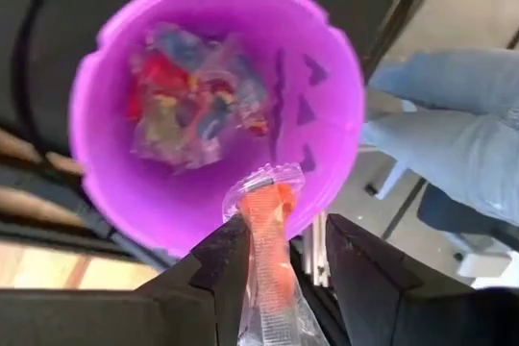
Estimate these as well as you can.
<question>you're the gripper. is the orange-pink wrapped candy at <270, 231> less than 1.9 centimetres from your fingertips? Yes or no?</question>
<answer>yes</answer>
